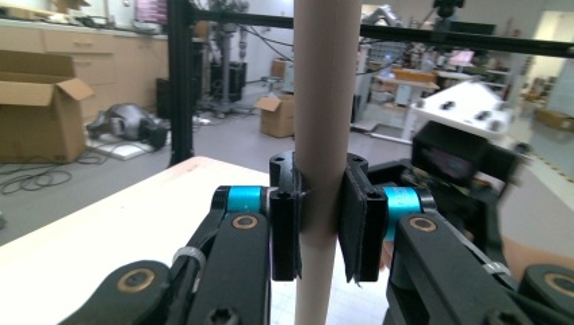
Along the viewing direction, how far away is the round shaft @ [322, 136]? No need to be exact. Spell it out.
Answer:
Eight centimetres.
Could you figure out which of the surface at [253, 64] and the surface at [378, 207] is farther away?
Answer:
The surface at [253, 64].
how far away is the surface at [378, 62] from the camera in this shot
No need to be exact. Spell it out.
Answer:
Three hundred sixty-one centimetres.
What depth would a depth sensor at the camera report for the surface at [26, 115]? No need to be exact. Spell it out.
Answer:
One hundred seventy-nine centimetres.
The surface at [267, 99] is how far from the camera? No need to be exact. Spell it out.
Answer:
Three hundred three centimetres.
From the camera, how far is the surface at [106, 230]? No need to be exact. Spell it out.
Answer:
Forty-two centimetres.
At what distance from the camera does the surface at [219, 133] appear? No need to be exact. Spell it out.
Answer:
Two hundred ninety-three centimetres.
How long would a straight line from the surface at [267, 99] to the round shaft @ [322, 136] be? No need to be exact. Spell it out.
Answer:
Three hundred two centimetres.
